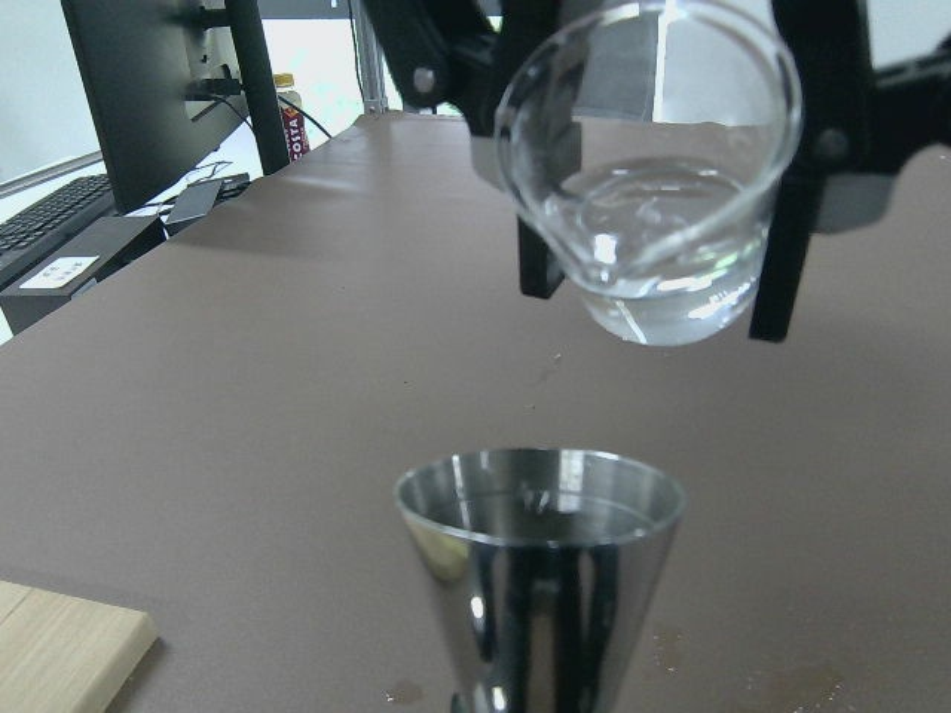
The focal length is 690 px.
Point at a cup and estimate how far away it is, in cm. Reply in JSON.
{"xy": [648, 125], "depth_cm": 15.9}
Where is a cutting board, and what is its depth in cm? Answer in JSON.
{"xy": [70, 649], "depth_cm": 29.7}
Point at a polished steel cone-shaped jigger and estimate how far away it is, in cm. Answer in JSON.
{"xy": [543, 545], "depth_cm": 9.3}
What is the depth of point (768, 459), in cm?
40.8
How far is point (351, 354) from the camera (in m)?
0.53
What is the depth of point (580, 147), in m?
0.17
